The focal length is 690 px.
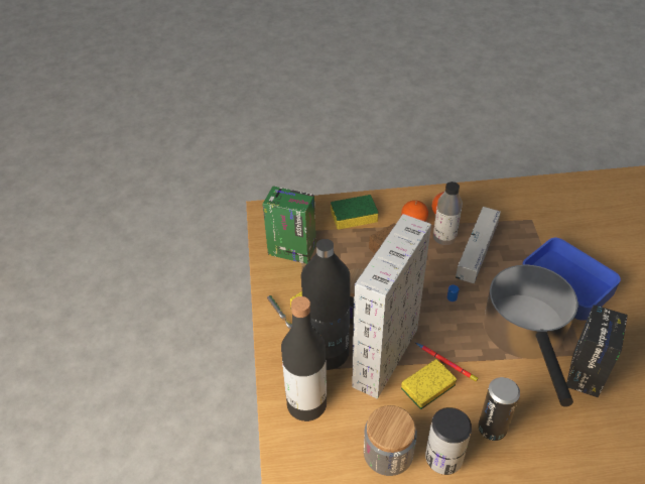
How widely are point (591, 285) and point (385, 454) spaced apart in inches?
25.38

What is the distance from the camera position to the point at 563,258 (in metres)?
1.56

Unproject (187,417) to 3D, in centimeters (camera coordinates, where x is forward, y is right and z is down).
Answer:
(216.7, -42.3, 55.3)

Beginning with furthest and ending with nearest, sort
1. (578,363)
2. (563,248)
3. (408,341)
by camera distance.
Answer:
(563,248) > (408,341) > (578,363)

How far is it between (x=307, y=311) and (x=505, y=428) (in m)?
0.43

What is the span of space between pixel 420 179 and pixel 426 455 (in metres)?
1.85

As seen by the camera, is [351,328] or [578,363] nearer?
[578,363]

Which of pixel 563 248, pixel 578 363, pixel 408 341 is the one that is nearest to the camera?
pixel 578 363

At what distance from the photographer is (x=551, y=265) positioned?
1.54 metres

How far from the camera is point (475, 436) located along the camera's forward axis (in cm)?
126.1

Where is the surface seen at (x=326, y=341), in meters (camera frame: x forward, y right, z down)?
(1.296, 0.007, 0.187)

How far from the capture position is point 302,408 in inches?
49.45

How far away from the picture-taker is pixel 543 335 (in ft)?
4.25

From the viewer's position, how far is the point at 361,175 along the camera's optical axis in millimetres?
2962

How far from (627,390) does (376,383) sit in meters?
0.49

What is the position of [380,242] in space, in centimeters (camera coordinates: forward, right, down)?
(154.8, 13.0, 0.1)

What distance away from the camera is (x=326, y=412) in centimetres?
129.9

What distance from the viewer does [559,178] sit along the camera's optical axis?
1.75m

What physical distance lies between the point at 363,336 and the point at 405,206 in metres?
0.50

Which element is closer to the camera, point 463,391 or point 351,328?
point 463,391

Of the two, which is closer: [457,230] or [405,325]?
[405,325]

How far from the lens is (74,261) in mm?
2641

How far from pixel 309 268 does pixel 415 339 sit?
33.7cm
